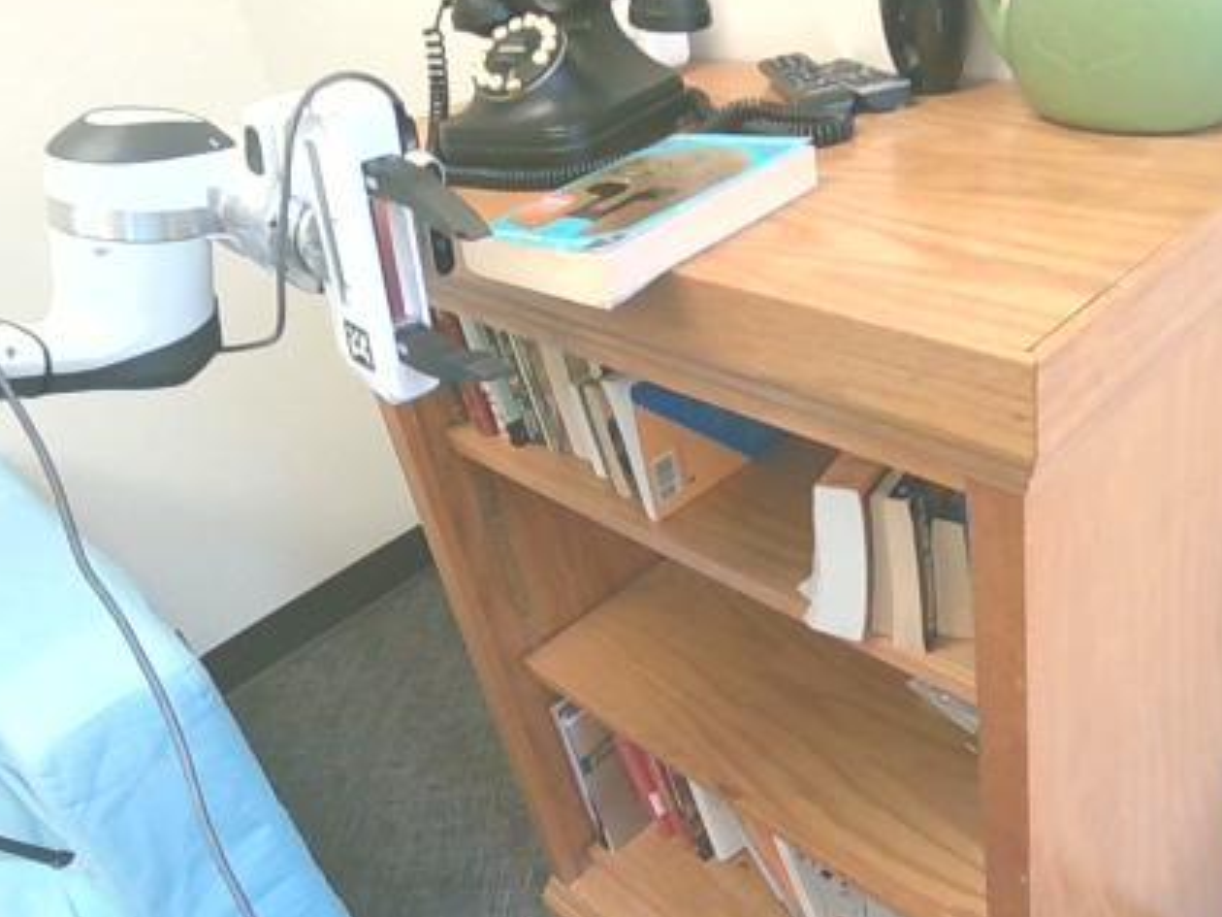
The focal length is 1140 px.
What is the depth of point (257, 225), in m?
0.731
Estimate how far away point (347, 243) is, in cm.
70.5
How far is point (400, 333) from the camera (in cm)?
72.4
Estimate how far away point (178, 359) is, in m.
0.759
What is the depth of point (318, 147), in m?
0.678
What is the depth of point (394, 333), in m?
0.727
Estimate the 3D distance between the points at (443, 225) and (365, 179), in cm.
7.8
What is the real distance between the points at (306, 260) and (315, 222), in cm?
2.5
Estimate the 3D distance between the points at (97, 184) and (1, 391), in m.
0.137
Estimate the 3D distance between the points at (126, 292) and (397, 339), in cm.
17.2
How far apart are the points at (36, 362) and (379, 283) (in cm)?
20.6
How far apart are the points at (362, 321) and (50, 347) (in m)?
0.182
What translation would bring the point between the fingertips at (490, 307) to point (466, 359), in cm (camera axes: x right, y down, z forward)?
-2.1, 2.7, 3.2
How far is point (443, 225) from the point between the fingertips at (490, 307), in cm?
5.2
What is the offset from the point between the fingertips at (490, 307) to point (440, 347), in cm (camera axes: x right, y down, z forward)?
-4.0, 1.8, 4.5
